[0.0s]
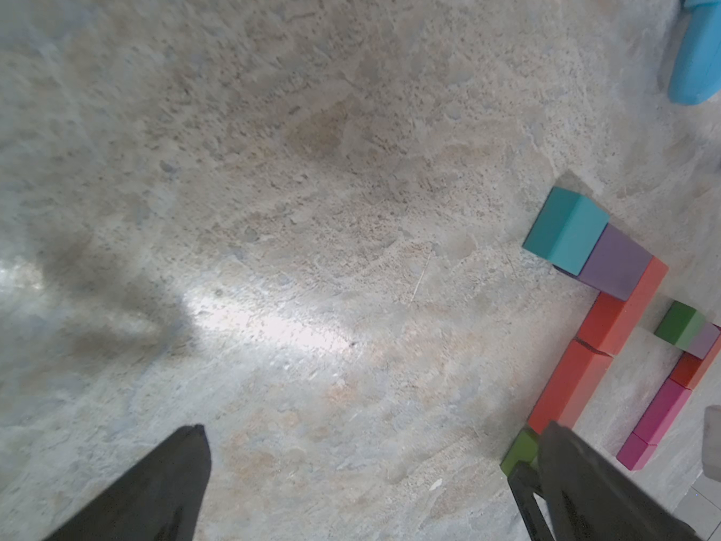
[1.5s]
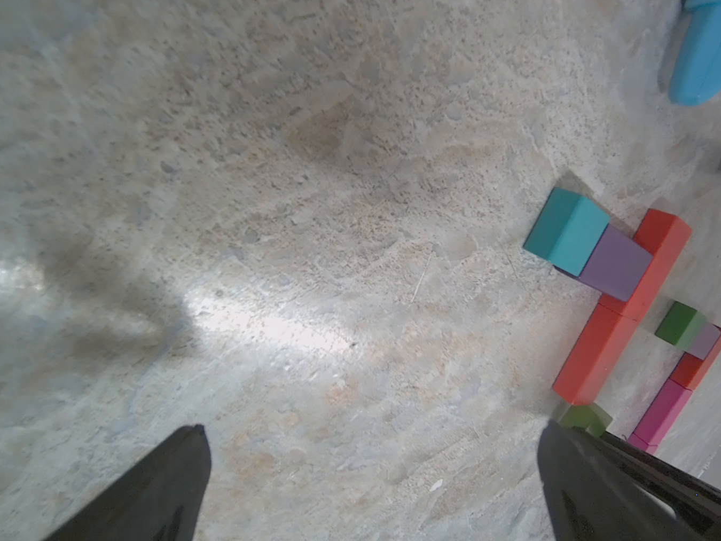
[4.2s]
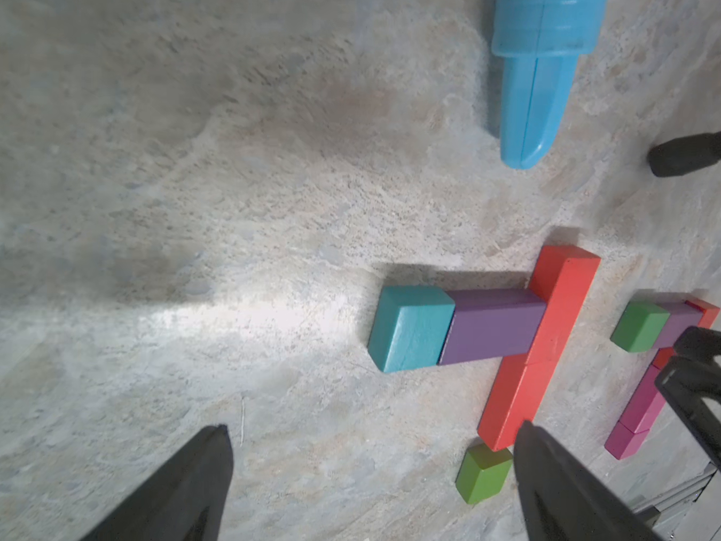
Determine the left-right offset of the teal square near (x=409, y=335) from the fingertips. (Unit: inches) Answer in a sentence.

Measured sideways from the fingers, the position of the teal square near (x=409, y=335) is 0.5 inches right.

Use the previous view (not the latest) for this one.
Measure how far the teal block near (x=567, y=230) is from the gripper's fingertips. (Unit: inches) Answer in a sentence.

The teal block near (x=567, y=230) lies roughly 4.5 inches from the fingertips.

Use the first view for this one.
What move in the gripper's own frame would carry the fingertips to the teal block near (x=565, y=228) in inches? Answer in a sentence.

Expressed in the hand's own frame, the displacement to the teal block near (x=565, y=228) is 3.2 inches right, 0.8 inches up and 3.0 inches forward.

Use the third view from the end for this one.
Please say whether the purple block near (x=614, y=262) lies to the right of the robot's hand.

yes

